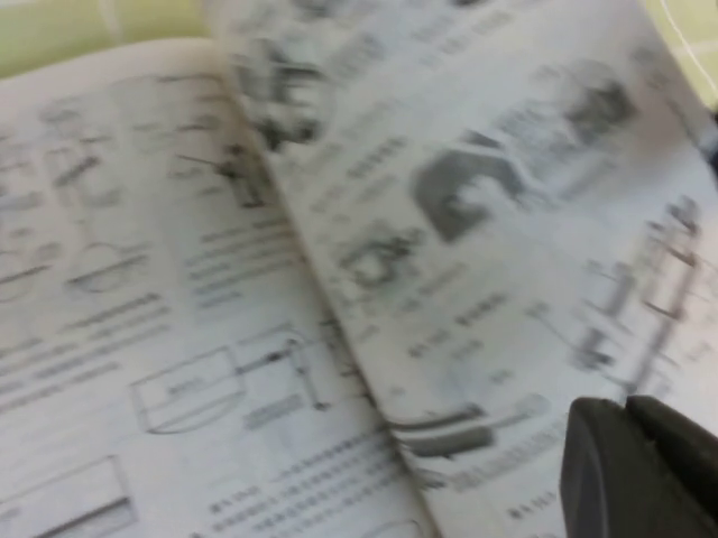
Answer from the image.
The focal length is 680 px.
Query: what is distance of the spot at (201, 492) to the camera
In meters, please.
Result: Roughly 0.220 m
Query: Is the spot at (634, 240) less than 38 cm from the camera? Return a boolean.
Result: True
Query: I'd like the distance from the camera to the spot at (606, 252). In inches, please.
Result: Roughly 7.7 in
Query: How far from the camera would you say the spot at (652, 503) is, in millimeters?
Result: Roughly 78 mm
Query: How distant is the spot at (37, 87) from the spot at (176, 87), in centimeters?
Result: Roughly 5.1 cm
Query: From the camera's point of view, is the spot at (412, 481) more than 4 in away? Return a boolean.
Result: True
